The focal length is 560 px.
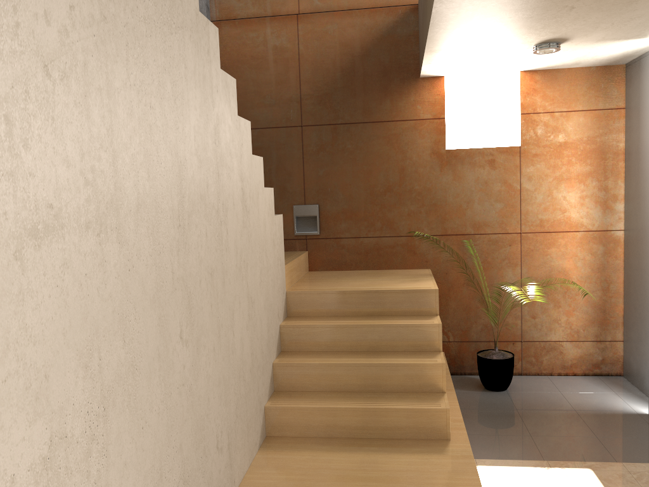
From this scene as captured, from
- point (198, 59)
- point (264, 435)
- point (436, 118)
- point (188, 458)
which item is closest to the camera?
point (188, 458)

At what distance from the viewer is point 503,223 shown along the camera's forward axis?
4672 millimetres

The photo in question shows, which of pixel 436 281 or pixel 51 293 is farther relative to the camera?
pixel 436 281

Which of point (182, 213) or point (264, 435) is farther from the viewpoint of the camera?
point (264, 435)

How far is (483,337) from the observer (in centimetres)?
478

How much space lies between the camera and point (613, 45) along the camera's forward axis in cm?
384

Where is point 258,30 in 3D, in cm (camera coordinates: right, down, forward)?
(-56, -181, 479)

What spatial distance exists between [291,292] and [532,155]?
2295mm

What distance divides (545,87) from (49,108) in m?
4.14

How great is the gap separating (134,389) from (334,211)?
331 cm

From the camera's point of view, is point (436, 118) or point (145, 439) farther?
point (436, 118)

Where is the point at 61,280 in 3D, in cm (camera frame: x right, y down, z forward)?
(-63, 9, 134)

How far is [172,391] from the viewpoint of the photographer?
1959 mm

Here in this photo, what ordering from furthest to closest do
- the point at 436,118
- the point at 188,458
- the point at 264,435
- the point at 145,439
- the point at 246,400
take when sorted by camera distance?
1. the point at 436,118
2. the point at 264,435
3. the point at 246,400
4. the point at 188,458
5. the point at 145,439

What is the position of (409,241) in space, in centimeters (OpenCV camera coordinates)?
(73, -2, 479)

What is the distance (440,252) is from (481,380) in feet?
3.57

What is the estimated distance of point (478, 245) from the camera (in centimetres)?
472

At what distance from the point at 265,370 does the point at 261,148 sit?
7.37ft

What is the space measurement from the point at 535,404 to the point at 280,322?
1.99 meters

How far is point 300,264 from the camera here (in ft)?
14.9

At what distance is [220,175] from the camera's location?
255cm

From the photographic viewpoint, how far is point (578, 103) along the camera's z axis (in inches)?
178

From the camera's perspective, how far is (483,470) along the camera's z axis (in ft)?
10.3
